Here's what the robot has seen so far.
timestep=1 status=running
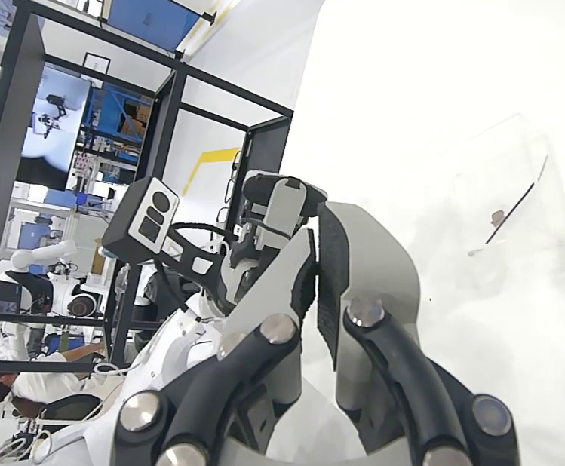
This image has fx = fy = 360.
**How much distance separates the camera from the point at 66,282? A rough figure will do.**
2.2 metres

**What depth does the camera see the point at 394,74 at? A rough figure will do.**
0.4 metres

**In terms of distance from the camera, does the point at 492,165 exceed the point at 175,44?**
no

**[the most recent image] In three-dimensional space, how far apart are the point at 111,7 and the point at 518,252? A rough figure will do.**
5.5 metres

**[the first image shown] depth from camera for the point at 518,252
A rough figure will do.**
0.3 metres

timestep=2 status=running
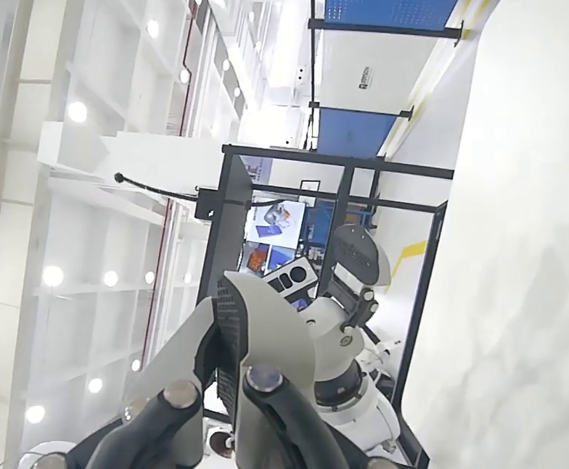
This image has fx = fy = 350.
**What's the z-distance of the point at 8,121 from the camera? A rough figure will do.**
2.8 metres

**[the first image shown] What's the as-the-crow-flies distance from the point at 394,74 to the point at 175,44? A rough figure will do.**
5.2 metres

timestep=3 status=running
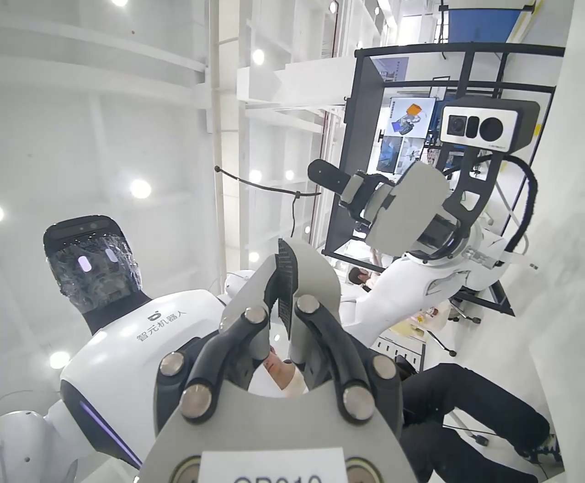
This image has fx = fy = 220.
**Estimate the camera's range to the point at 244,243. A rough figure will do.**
4.0 metres

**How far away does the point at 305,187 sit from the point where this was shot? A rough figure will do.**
5.3 metres

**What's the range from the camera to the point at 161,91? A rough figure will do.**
2.7 metres

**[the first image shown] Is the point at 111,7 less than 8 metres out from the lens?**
yes

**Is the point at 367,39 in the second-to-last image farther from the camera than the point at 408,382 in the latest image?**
yes

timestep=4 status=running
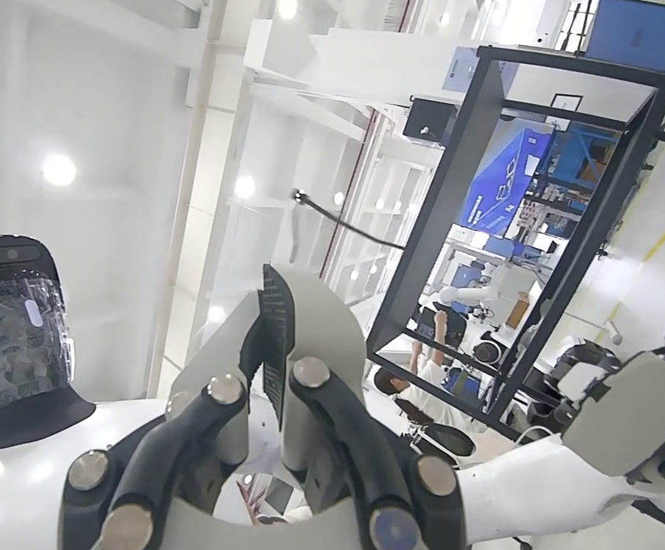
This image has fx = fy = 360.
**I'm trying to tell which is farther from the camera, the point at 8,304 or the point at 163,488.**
the point at 8,304

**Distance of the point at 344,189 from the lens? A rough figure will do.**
5.4 metres

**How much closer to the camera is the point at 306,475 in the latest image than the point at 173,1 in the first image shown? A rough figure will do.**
4.2 metres

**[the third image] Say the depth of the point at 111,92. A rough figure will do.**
2.3 metres

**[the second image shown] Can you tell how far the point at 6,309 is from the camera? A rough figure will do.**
2.7 metres

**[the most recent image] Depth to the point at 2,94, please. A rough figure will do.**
2.1 metres

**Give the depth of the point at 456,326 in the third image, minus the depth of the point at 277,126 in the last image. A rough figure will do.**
-1.8 metres

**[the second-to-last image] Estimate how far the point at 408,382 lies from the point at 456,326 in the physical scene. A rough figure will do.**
1.8 metres

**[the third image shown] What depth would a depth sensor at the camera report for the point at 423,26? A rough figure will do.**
3.4 metres

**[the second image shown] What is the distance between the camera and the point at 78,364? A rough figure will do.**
3.8 metres

